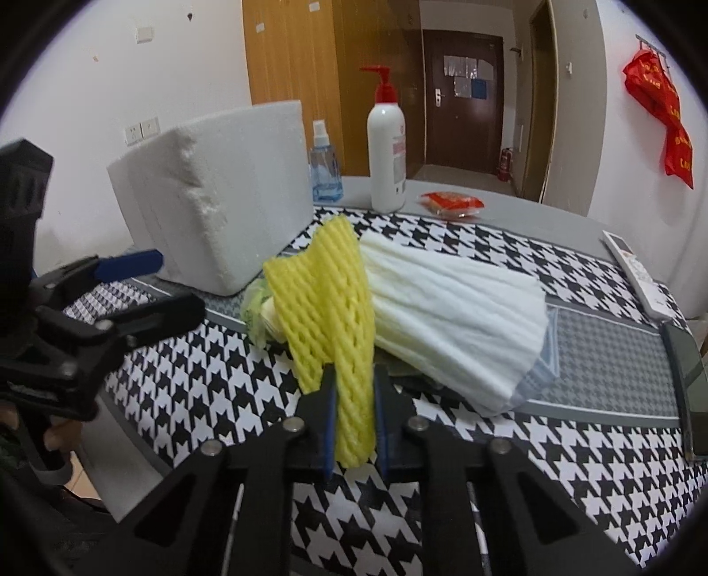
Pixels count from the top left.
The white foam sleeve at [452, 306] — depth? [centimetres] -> 12.8 centimetres or so.
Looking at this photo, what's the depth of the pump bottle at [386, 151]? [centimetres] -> Close to 28.8 centimetres.
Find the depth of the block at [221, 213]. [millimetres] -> 193 millimetres, roughly.
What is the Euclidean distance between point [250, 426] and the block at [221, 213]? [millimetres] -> ~161 millimetres
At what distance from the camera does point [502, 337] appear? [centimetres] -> The camera is 11.6 centimetres from point [502, 337].
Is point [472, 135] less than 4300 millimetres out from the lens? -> yes
